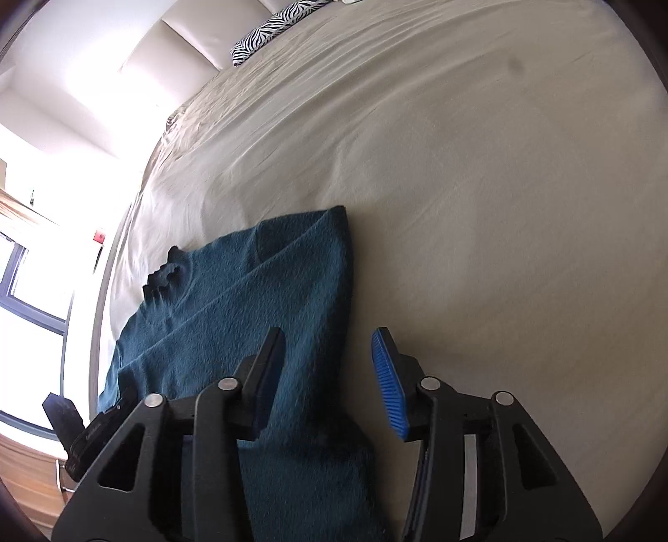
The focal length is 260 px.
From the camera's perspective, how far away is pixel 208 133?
52.6 centimetres

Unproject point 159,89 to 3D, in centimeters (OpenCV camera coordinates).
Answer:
(-111.3, -117.9, 110.9)

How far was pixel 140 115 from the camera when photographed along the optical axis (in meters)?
1.308

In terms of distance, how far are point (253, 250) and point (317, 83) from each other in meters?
0.254

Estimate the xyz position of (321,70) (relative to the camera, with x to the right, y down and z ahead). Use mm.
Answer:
(-12, -296, 304)

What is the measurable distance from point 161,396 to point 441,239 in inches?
5.86

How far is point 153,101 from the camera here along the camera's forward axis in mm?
1201

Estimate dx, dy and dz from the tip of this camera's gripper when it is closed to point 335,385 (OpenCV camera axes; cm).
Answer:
(0.2, 3.0, 0.7)

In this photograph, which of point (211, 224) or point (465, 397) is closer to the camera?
point (465, 397)

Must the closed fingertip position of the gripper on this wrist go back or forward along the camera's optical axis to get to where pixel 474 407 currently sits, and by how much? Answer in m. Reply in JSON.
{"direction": "back", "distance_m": 0.063}

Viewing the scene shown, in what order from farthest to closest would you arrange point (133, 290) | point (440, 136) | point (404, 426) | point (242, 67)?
point (242, 67) > point (133, 290) > point (440, 136) > point (404, 426)

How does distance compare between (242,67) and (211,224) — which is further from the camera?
(242,67)

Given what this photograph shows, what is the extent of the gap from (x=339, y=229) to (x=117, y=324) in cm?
55.2

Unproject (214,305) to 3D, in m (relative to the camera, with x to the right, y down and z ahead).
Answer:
(-0.099, 0.032, 0.208)

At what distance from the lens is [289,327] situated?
16.1 cm

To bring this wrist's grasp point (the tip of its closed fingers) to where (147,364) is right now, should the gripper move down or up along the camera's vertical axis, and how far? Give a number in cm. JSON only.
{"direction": "down", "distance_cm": 8.2}

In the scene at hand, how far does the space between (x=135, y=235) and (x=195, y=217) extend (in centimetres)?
40.8

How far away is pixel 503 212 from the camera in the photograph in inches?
4.62

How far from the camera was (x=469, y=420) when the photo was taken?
0.061m

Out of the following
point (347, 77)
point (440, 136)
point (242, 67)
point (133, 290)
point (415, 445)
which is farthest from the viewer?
point (242, 67)

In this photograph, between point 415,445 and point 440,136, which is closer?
point 415,445

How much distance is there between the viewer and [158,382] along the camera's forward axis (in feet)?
0.742

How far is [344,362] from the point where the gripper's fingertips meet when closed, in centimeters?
2.5

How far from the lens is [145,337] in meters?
0.291

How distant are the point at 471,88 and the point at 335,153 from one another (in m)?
0.135

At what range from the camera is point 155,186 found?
2.041 ft

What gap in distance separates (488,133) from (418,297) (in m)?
0.124
